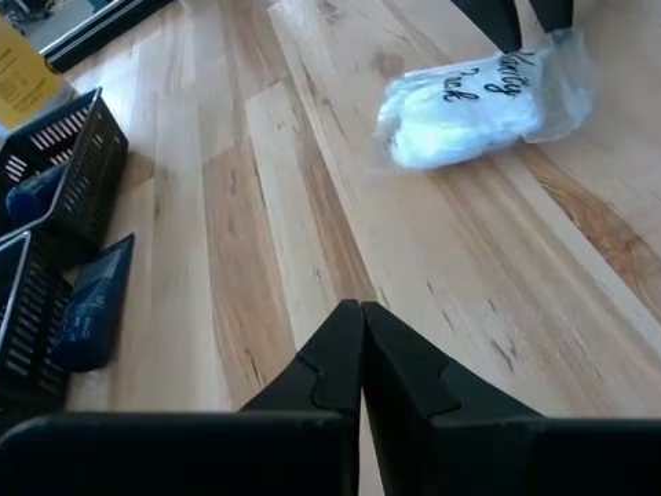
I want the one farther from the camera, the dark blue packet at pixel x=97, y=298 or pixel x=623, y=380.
dark blue packet at pixel x=97, y=298
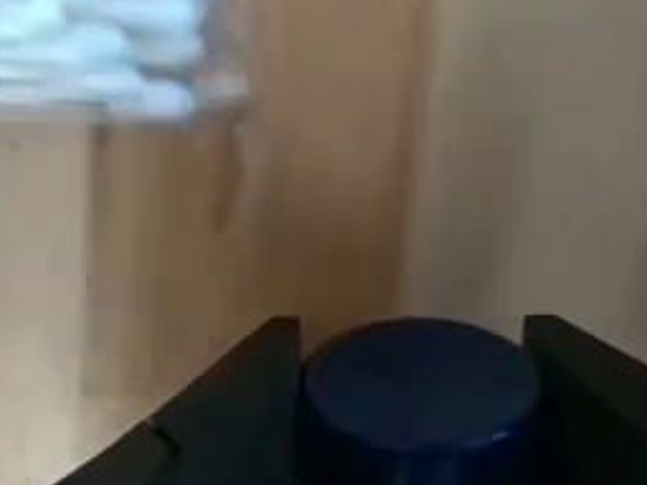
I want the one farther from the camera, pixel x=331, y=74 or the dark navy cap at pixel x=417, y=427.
pixel x=331, y=74
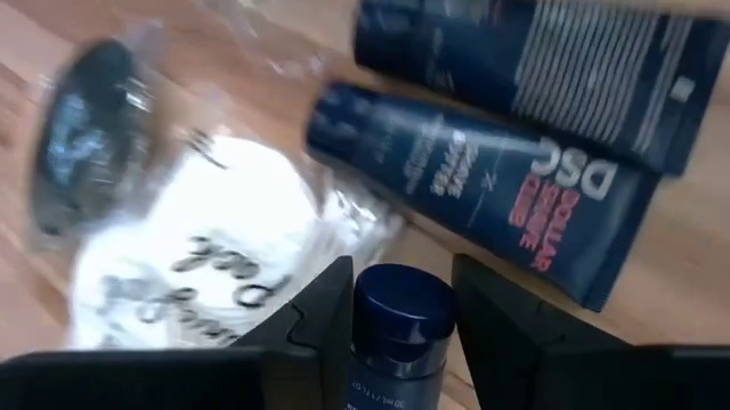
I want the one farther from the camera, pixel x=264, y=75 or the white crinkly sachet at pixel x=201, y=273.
pixel x=264, y=75
